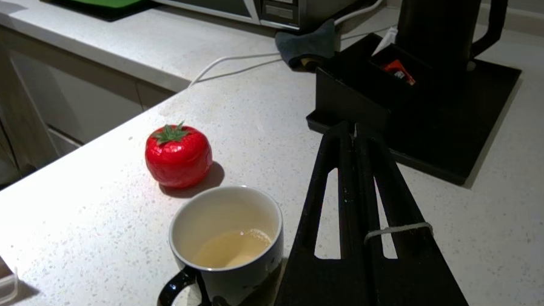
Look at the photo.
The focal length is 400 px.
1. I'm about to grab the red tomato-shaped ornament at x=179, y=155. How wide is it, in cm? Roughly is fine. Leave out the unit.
7
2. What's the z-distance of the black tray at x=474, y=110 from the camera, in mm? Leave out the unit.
628
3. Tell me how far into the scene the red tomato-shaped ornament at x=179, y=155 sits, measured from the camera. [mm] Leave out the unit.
449
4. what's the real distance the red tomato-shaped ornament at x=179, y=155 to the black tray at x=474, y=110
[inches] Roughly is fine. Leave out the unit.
18
